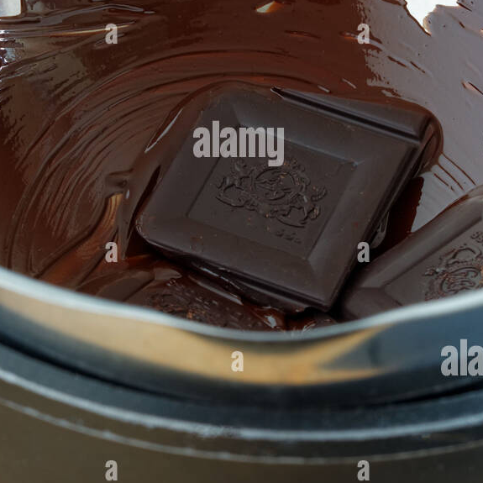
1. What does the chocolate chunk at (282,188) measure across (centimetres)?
4.2 cm
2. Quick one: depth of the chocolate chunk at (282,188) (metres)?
0.331 m
